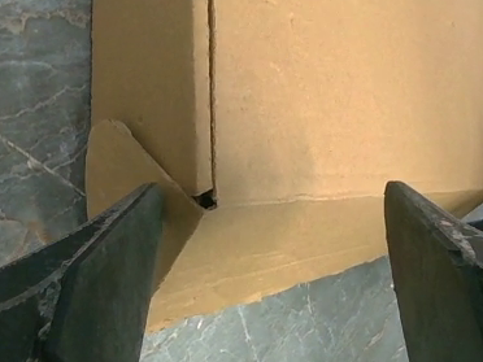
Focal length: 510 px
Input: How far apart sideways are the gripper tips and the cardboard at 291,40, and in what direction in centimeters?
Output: right by 0.8 centimeters
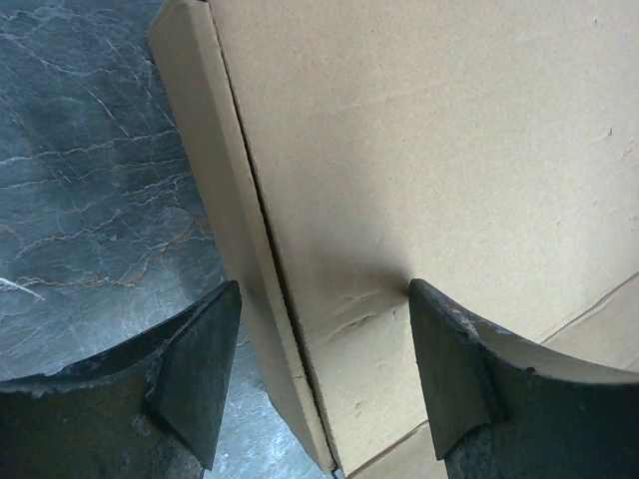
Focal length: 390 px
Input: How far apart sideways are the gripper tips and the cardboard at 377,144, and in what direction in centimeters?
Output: right by 2.0 centimeters
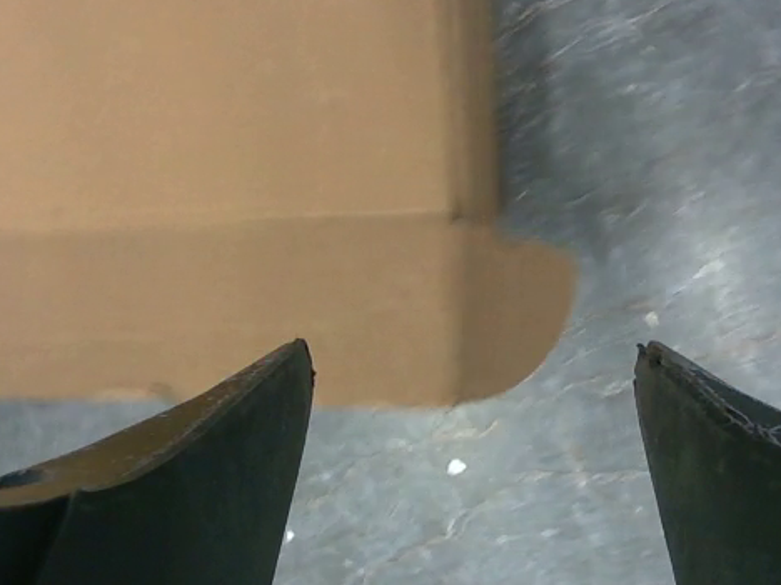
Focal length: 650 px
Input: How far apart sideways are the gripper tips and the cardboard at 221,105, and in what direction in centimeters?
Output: left by 8.3 centimeters
